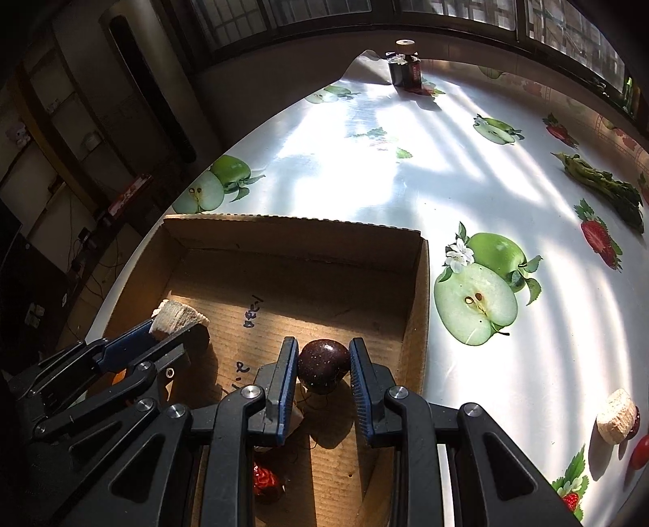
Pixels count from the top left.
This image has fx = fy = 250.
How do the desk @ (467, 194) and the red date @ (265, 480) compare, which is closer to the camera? Pretty sure it's the red date.
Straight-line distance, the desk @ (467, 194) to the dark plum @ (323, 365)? ~7.1 inches
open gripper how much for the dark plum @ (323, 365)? 0.9 inches wide.
